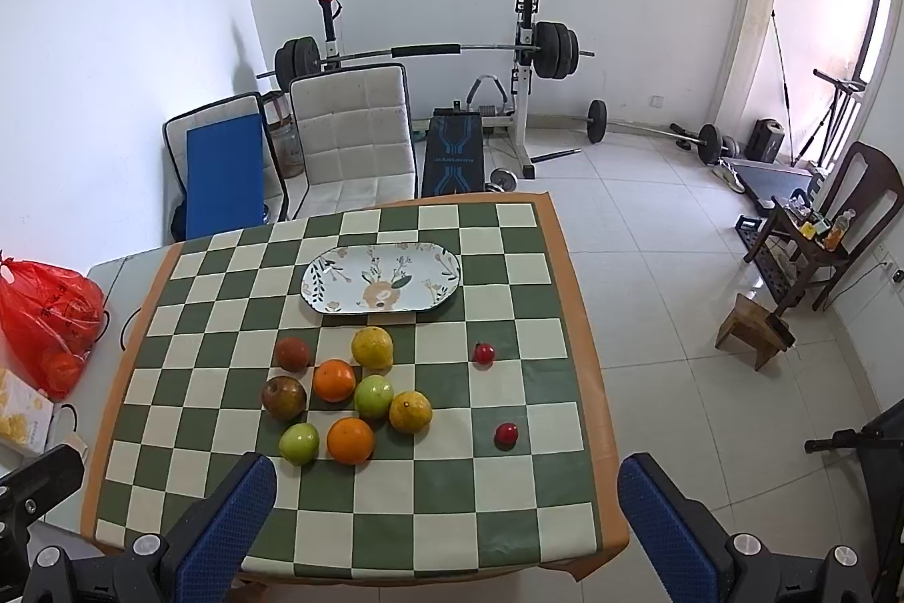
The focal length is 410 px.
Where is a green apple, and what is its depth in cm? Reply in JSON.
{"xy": [299, 443], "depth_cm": 50.9}
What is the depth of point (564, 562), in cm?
46.6
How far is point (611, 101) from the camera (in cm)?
222.0
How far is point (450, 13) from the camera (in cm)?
173.6
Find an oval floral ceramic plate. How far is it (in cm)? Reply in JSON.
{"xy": [384, 277], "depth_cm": 70.7}
